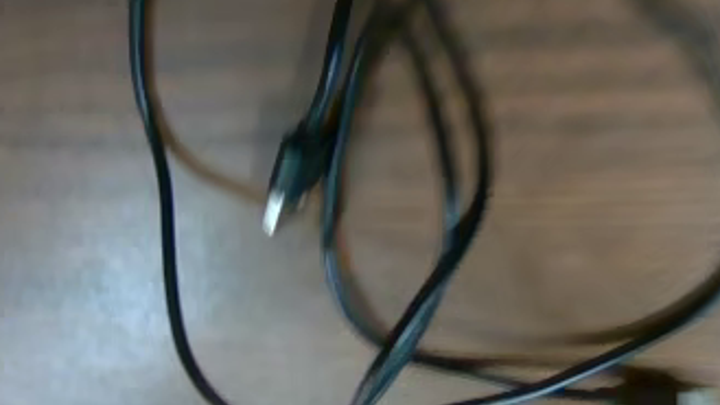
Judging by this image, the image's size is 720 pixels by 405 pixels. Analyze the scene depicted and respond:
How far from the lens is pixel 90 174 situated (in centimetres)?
21.5

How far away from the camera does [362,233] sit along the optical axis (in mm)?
187

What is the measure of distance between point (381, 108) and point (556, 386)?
8.7 centimetres

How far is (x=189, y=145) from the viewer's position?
19.6 centimetres

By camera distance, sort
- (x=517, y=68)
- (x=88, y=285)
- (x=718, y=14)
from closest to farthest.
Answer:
(x=718, y=14)
(x=517, y=68)
(x=88, y=285)

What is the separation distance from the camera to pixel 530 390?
0.621 feet

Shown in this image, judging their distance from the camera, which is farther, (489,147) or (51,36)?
(51,36)

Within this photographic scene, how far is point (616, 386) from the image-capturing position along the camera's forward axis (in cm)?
17.9

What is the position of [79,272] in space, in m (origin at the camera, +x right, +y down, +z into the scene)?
(-0.090, 0.023, 0.238)

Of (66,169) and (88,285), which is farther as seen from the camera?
(88,285)

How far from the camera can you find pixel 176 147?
19.8 centimetres

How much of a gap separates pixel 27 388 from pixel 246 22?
190mm

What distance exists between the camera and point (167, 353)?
241 mm

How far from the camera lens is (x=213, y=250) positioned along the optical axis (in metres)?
0.211

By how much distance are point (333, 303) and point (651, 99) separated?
103 mm

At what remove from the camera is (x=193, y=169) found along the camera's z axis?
199 millimetres

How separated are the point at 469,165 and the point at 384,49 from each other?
33mm

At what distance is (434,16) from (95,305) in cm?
15.6

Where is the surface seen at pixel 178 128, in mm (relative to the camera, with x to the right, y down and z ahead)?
(-48, -20, 194)

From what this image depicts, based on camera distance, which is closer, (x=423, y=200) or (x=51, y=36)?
(x=423, y=200)

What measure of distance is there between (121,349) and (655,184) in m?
0.184

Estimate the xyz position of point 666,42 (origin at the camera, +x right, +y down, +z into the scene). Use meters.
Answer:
(0.061, -0.032, 0.137)

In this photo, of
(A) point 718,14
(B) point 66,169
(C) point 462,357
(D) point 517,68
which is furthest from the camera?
(B) point 66,169
